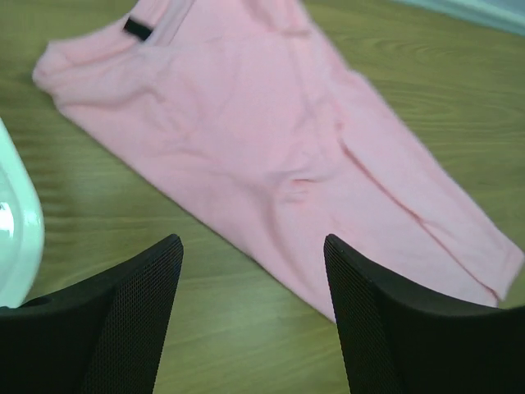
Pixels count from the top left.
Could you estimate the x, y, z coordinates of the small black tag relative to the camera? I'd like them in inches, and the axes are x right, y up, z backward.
(-4.6, 6.1, -11.2)

